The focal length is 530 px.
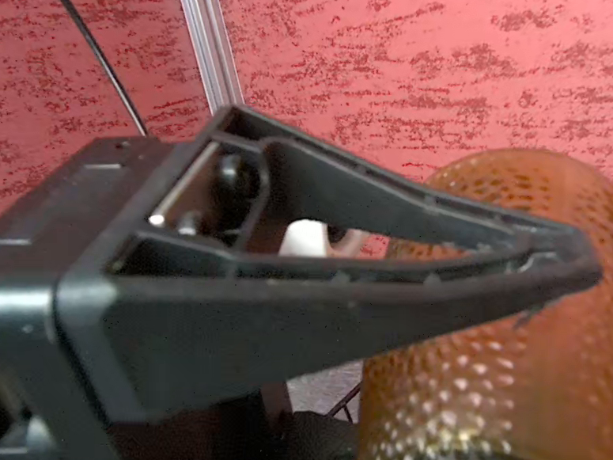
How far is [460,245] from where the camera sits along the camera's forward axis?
0.323 ft

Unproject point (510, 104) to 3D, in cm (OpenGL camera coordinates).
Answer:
(18.8, 10.6, -47.2)

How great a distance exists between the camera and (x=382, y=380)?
100 millimetres

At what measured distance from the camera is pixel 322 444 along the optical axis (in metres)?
0.155

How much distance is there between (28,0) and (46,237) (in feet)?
2.101

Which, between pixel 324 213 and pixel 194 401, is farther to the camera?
pixel 324 213

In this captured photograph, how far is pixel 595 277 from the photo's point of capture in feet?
0.268

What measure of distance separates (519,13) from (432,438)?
440 mm

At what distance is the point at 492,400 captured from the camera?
81mm

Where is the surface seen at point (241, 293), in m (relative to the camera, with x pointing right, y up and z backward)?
(-0.008, -0.008, -0.071)

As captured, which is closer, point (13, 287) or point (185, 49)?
point (13, 287)

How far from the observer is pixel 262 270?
77 mm

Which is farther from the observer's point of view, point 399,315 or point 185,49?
point 185,49

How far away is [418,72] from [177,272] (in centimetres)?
50.4

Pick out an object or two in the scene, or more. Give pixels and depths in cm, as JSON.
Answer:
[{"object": "brown cup", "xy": [511, 401], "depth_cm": 8.0}]

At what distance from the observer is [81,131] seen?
68.0 centimetres

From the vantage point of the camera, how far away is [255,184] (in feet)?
0.349

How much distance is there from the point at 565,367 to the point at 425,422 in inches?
1.00
